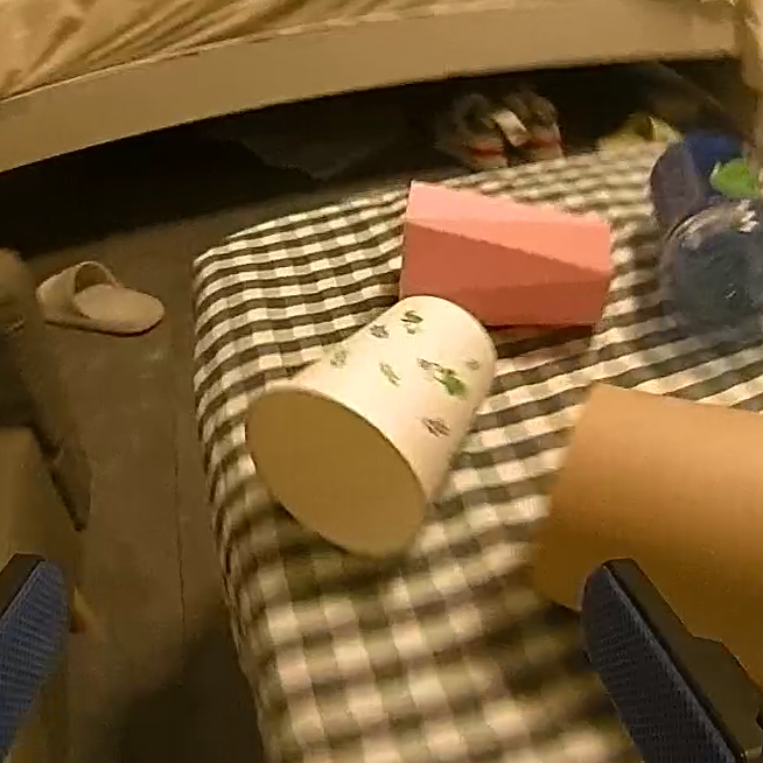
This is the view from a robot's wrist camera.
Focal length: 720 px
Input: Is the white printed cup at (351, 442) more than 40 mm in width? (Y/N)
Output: Y.
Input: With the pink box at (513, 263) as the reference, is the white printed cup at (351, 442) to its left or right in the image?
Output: Left.
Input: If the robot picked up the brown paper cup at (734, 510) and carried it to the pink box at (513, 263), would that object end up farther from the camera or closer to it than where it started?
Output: Farther.
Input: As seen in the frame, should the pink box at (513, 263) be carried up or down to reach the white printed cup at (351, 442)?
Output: Down.
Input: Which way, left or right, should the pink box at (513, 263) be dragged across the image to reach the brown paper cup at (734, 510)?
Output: Right.
